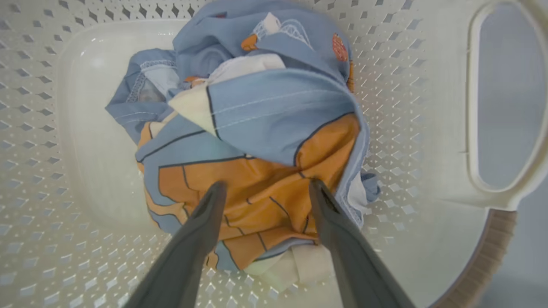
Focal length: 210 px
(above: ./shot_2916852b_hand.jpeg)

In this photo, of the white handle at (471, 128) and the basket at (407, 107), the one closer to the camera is the white handle.
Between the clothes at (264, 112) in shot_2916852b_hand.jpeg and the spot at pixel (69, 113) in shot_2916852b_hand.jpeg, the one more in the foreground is the clothes at (264, 112) in shot_2916852b_hand.jpeg.
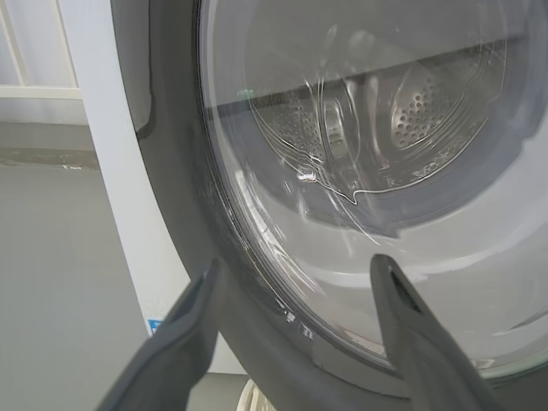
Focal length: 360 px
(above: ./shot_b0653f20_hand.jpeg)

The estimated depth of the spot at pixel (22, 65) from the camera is 1.187m.
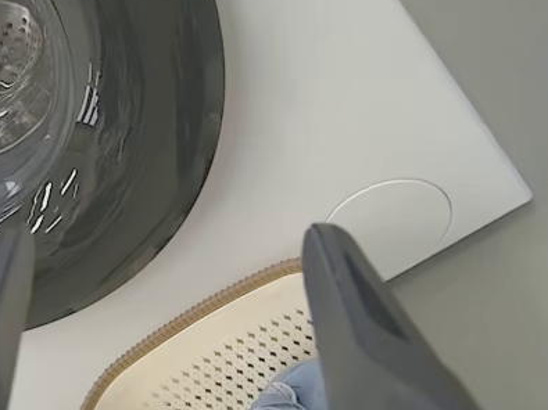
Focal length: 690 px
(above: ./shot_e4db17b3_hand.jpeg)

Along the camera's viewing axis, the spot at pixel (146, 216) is 0.465m out.
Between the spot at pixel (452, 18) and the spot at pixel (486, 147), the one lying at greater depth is the spot at pixel (452, 18).
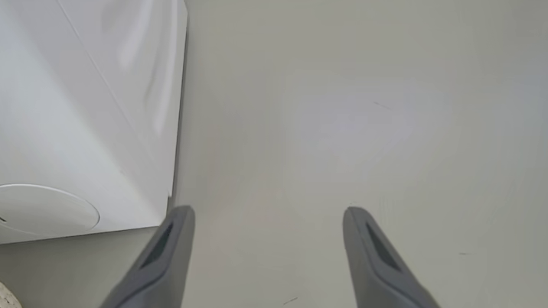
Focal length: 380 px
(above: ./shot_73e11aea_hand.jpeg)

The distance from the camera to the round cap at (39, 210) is 0.342m.
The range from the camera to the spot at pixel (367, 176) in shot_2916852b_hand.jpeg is 0.163m.
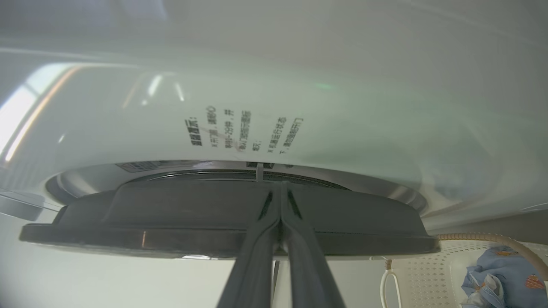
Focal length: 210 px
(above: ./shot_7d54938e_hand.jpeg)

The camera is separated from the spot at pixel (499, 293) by 0.333m.
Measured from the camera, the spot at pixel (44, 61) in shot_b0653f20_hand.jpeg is 1.176m away.
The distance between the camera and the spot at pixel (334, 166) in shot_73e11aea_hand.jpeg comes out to 0.433m.
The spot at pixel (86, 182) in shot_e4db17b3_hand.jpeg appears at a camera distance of 0.452m.
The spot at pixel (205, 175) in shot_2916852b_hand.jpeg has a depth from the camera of 0.100m.
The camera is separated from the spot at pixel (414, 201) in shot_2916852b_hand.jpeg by 0.137m.
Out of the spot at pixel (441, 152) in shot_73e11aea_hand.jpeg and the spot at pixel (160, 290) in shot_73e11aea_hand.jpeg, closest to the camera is the spot at pixel (160, 290) in shot_73e11aea_hand.jpeg.
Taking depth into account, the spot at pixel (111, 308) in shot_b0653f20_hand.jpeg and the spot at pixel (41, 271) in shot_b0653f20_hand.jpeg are 0.208m apart.
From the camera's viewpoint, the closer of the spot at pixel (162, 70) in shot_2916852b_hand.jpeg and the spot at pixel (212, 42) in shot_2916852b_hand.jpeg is the spot at pixel (212, 42) in shot_2916852b_hand.jpeg.
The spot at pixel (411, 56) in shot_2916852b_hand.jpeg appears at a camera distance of 0.129m.
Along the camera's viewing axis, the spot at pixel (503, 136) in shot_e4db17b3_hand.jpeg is 0.652m out.
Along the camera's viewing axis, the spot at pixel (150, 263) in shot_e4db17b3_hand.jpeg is 0.547m out.
